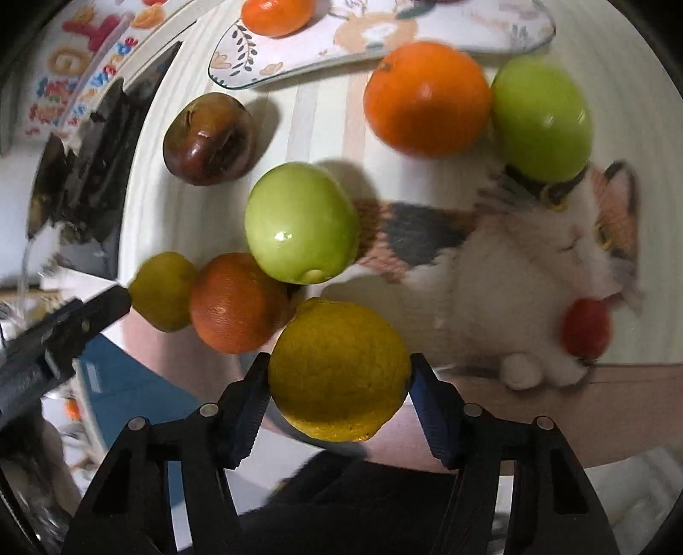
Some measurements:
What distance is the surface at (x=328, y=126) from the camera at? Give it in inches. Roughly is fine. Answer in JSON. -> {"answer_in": 6}
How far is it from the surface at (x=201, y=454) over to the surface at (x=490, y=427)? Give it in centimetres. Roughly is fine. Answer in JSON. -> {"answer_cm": 8}
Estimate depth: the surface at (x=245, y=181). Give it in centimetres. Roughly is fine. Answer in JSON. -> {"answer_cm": 17}
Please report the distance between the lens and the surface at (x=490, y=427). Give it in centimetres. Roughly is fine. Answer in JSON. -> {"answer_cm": 6}
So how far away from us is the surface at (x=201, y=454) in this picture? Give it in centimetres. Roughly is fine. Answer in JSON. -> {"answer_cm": 5}
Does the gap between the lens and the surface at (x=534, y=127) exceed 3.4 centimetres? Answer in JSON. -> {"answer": true}
